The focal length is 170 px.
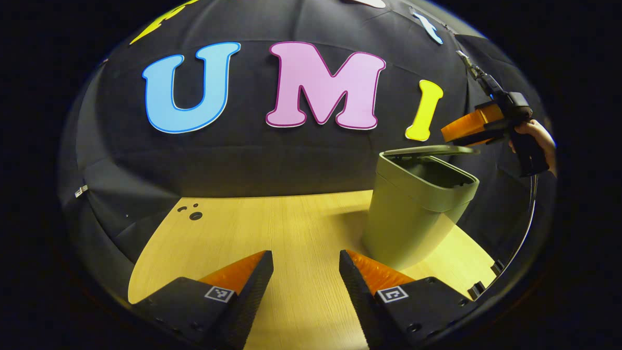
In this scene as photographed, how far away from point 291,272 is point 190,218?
0.396m

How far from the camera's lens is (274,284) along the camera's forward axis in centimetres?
27.6

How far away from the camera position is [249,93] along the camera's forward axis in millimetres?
375

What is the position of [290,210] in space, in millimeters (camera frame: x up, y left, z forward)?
(-135, 66, 542)

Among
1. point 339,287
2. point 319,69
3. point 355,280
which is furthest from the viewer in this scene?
point 319,69

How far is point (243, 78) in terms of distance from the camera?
0.346m

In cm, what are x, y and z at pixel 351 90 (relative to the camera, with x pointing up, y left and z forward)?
(28.1, -12.1, 42.5)

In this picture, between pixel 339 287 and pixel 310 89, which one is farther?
pixel 310 89

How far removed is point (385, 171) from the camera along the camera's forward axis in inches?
12.83

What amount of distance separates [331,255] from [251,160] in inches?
15.16

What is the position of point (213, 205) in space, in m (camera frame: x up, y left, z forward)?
(-0.124, 0.357, 0.531)

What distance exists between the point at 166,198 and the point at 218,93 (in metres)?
0.517

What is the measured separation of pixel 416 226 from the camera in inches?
9.36

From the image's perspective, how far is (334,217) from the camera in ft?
1.711

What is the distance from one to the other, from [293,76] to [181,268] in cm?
63.3

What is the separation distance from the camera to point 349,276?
10.2cm

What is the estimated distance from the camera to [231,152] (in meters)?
0.458

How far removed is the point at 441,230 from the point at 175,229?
0.706m

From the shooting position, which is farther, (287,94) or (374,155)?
(374,155)

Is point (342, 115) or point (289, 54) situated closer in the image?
point (289, 54)

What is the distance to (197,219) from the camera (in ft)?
1.462

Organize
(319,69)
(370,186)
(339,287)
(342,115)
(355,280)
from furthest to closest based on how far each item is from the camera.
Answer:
(370,186) > (342,115) > (319,69) > (339,287) > (355,280)
